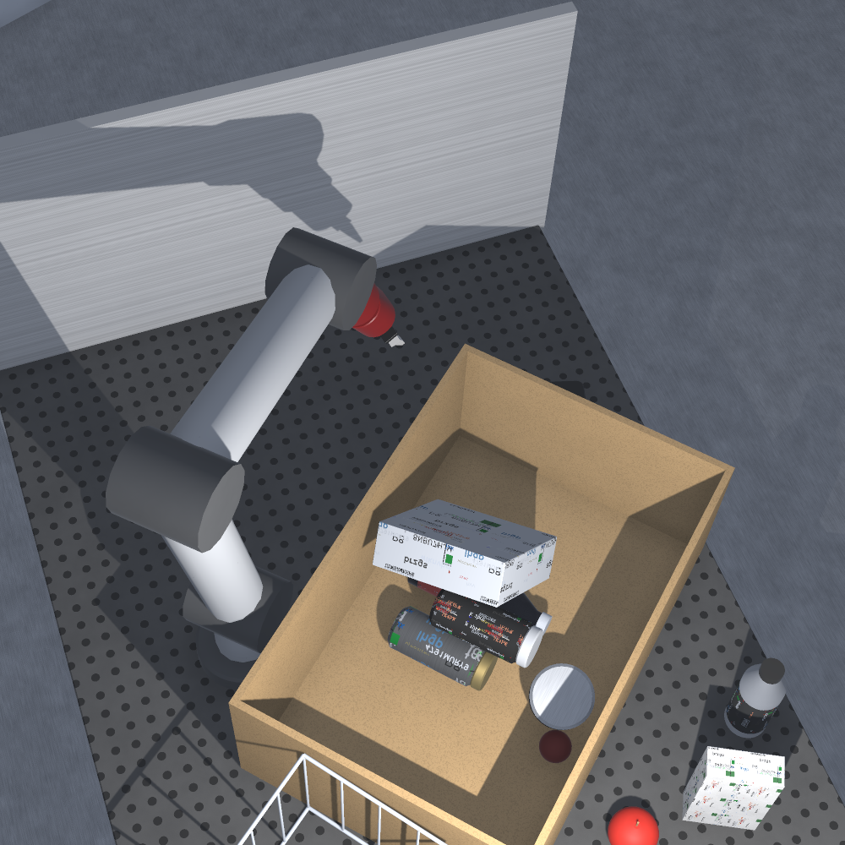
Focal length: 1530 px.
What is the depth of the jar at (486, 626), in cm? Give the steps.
Actual size ≈ 14.8 cm
Edges: (434, 601), (536, 650)
Apparent size = √((536 - 434)² + (650 - 601)²) = 113 px
Distance from the camera = focal length · actual size / apparent size = 1530 · 14.8 / 113 = 200.4 cm
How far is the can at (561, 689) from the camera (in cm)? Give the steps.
Actual size ≈ 8.4 cm
Edges: (561, 663), (561, 729)
Apparent size = 729 - 663 = 66 px
Distance from the camera = focal length · actual size / apparent size = 1530 · 8.4 / 66 = 194.7 cm
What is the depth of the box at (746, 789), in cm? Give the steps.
Actual size ≈ 11.4 cm
Edges: (689, 782), (779, 794)
Apparent size = √((779 - 689)² + (794 - 782)²) = 91 px
Distance from the camera = focal length · actual size / apparent size = 1530 · 11.4 / 91 = 191.7 cm
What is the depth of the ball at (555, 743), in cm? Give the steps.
Actual size ≈ 4.1 cm
Edges: (555, 730), (555, 762)
Apparent size = 762 - 730 = 32 px
Distance from the camera = focal length · actual size / apparent size = 1530 · 4.1 / 32 = 196.0 cm
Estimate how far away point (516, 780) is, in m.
1.99
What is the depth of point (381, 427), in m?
2.27
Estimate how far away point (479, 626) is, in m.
1.98
